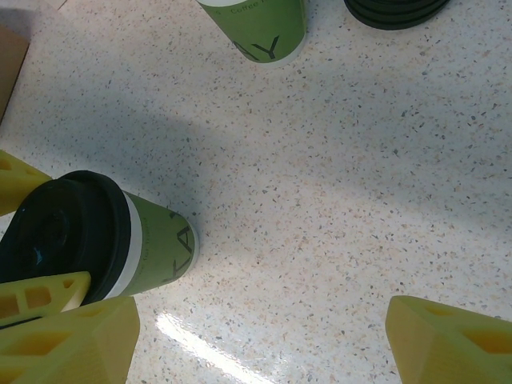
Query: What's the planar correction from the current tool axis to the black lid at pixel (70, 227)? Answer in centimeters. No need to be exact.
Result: 11cm to the left, 2cm down
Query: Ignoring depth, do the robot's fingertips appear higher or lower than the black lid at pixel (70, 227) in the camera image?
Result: lower
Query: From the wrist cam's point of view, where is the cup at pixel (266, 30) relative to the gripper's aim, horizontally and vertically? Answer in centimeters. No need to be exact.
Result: 0cm to the right, 8cm up
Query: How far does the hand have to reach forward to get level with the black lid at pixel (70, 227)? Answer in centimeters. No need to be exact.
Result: 8cm
